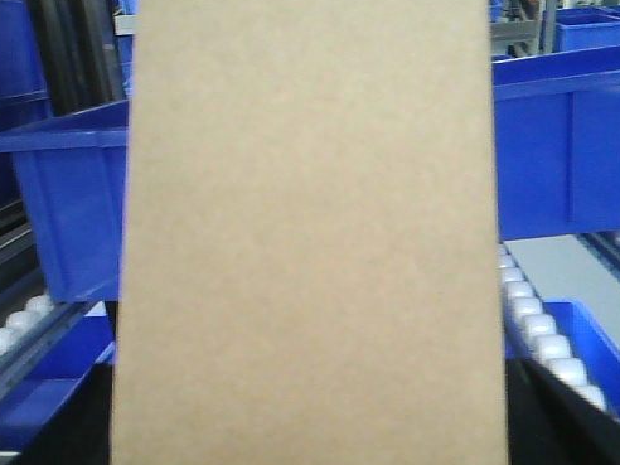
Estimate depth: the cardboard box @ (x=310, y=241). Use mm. 79 millimeters.
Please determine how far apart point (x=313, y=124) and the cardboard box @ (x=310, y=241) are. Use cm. 1.5 centimeters.
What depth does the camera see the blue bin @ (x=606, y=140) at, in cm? 60.8 centimeters.
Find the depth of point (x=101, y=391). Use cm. 9.7 centimeters.
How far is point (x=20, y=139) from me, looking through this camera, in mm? 572 millimeters.
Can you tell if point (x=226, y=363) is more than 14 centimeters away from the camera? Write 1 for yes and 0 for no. 0
